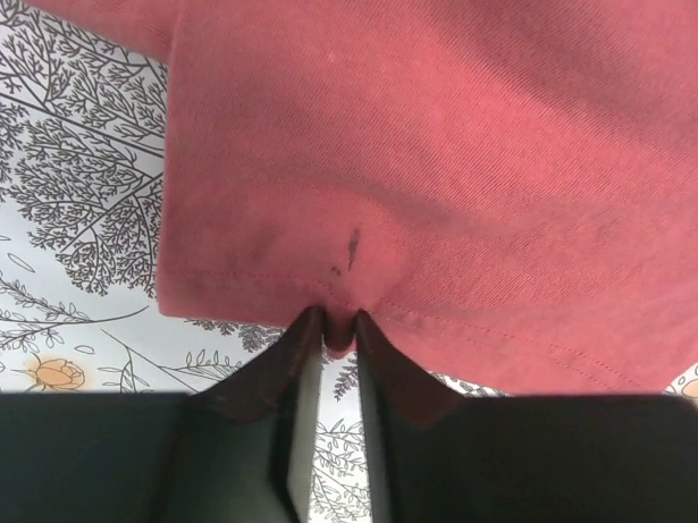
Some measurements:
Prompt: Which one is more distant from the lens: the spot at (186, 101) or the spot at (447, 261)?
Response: The spot at (447, 261)

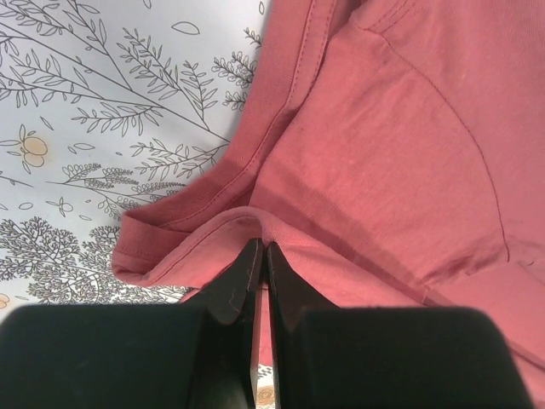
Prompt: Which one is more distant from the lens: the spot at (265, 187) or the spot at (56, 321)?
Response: The spot at (265, 187)

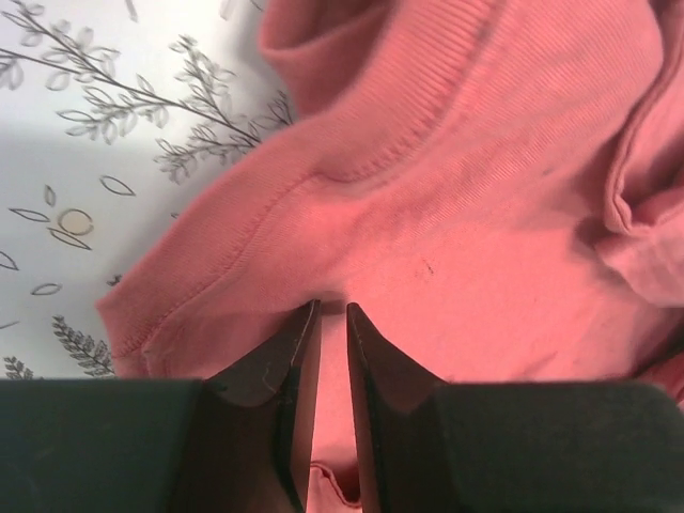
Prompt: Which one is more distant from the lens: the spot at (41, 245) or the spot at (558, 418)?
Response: The spot at (41, 245)

